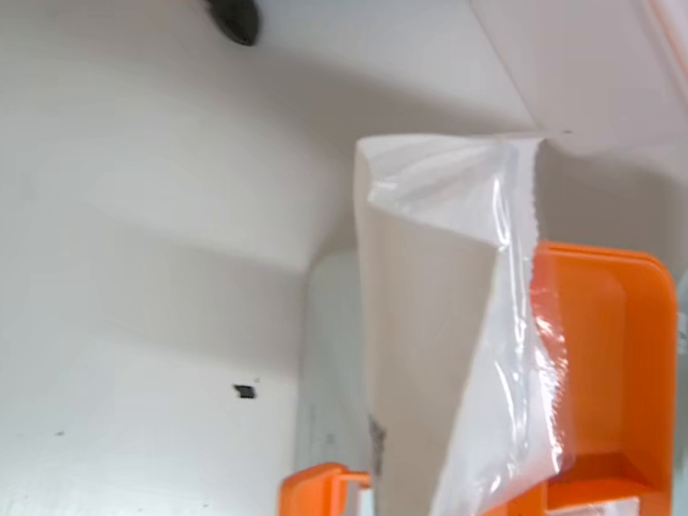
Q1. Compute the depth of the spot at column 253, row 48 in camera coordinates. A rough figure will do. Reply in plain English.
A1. 33 cm.

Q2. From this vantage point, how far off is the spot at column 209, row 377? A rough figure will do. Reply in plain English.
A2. 32 cm.

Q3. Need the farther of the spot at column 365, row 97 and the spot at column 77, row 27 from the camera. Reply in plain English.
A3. It would be the spot at column 365, row 97.

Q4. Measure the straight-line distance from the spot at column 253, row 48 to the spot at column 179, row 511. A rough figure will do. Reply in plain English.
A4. Around 24 cm.

